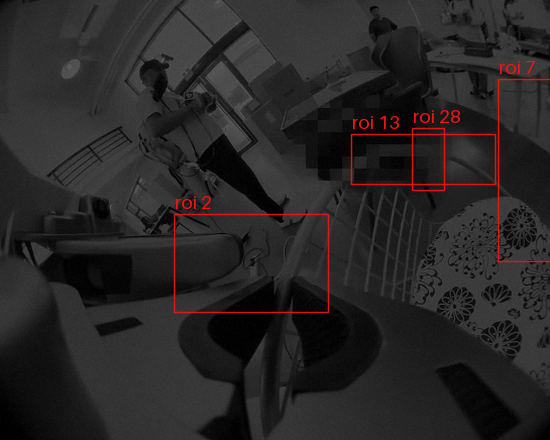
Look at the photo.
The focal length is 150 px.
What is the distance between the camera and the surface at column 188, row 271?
7.2 cm

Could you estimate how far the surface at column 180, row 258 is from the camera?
7.0 cm

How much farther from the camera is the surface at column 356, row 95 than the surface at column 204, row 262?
43.3 cm

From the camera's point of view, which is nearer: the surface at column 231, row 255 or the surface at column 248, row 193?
the surface at column 231, row 255

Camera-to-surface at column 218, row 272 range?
8.1 cm

